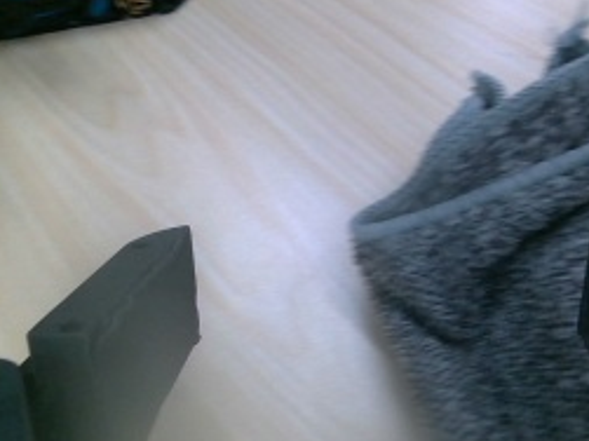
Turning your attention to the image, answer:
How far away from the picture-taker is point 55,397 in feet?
0.217

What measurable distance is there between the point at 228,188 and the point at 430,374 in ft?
0.371

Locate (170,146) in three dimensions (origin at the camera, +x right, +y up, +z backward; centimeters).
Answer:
(-5.4, 3.3, -23.3)

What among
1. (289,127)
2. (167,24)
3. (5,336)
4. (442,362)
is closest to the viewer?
(442,362)

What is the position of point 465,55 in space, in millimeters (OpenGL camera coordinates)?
(81, 78, -233)

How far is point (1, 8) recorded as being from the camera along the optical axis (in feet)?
0.920

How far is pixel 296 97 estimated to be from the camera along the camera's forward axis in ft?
0.774

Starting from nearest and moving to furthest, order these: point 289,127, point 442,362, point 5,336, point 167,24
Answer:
point 442,362 → point 5,336 → point 289,127 → point 167,24

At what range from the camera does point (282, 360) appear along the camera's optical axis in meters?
0.172

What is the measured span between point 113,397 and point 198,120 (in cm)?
18.3

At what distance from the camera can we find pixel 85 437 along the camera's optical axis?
6.7 centimetres

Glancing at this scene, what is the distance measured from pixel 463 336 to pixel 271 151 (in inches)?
4.62

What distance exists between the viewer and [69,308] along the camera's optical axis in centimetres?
7.2

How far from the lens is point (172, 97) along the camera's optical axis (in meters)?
0.249

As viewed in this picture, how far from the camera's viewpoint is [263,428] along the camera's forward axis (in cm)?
16.2

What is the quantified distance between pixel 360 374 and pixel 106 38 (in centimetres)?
22.4

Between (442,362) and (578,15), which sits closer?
(442,362)

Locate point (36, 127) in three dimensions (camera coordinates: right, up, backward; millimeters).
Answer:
(-122, 44, -254)

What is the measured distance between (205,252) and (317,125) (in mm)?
74

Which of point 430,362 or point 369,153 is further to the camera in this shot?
point 369,153

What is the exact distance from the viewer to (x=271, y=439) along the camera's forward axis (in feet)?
0.524

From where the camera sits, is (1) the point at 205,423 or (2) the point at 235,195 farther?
(2) the point at 235,195
